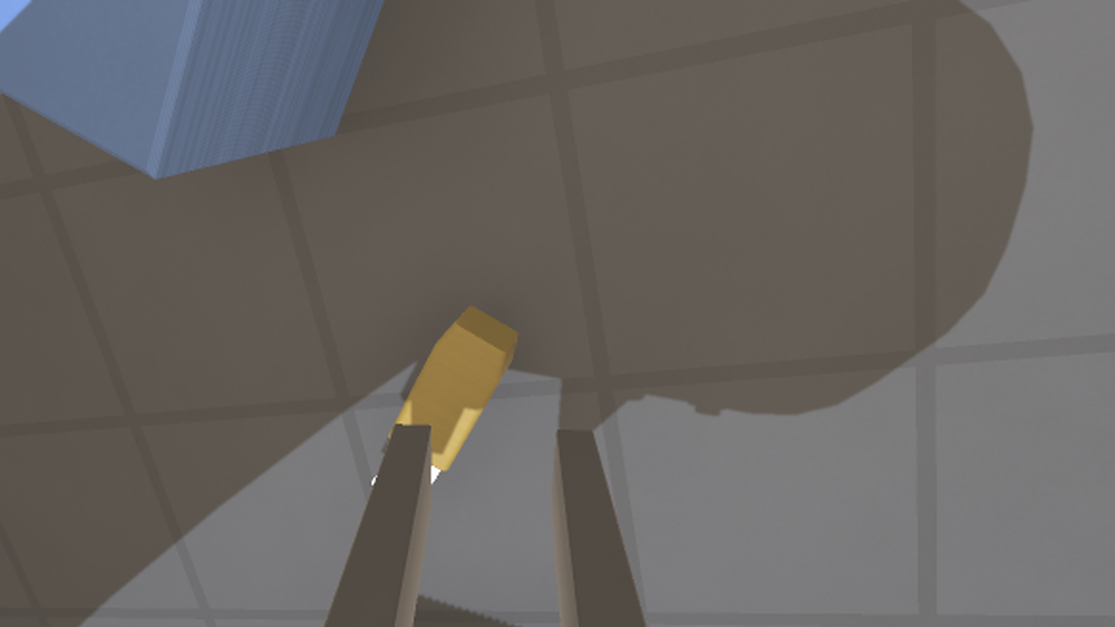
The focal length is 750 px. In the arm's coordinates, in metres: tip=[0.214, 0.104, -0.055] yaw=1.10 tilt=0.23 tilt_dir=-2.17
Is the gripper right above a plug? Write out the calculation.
Plug: pixel (458, 382)
Where the gripper would land: (521, 408)
Error right in the picture ≈ -0.010 m
Error up in the picture ≈ 0.011 m
Picture right, in the arm's axes = (cos(yaw), sin(yaw)) = (cos(1.10), sin(1.10)) = (0.454, 0.891)
Picture up, in the arm's axes = (-sin(yaw), cos(yaw)) = (-0.891, 0.454)
Move = error right · picture right + error up · picture up = -0.010 · (0.454, 0.891) + 0.011 · (-0.891, 0.454) = (-0.014, -0.004) m
New position = tip + move = (0.214, 0.104) + (-0.014, -0.004) = (0.200, 0.100) m
Distance to move = √((-0.014)² + (-0.004)²) = 0.015 m
Lined up (within 0.02 m)? 0.015 < 0.02, so yes
